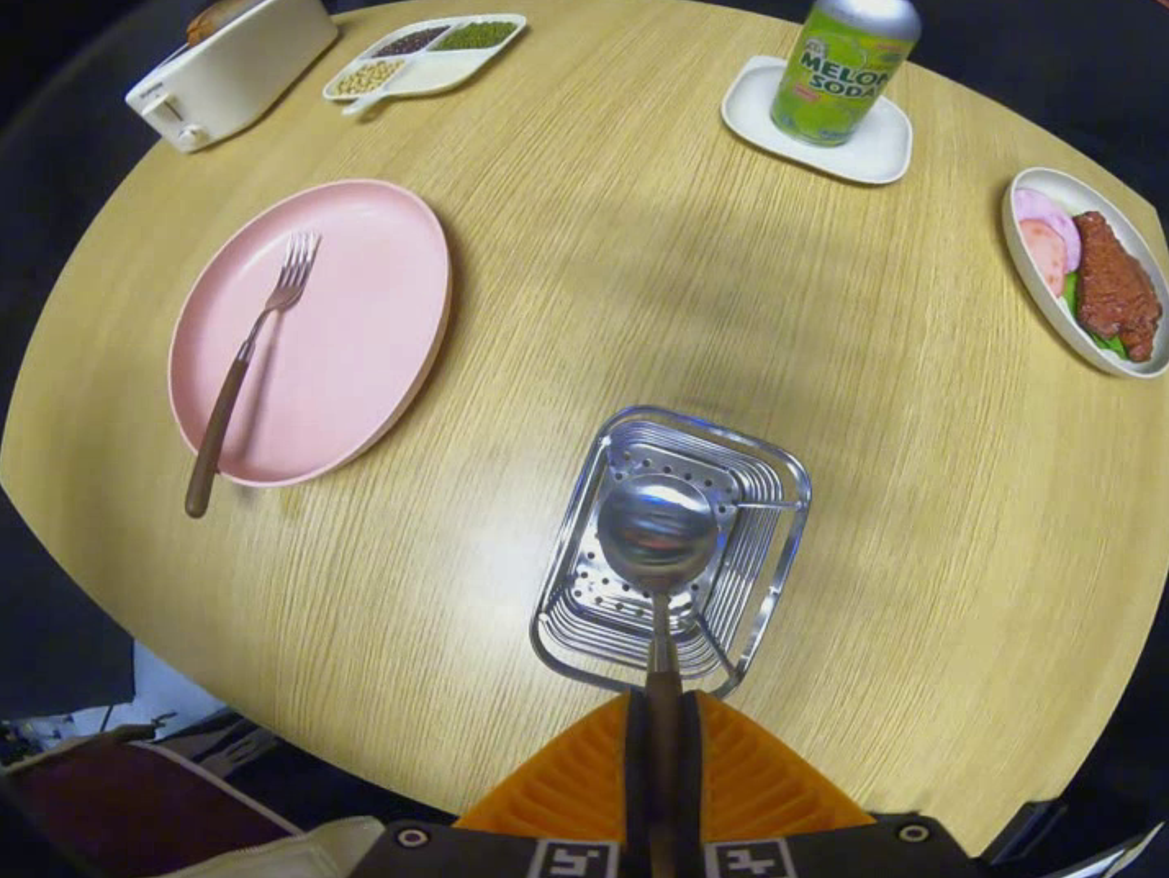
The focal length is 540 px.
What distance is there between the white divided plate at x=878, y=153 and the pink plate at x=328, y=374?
37.2cm
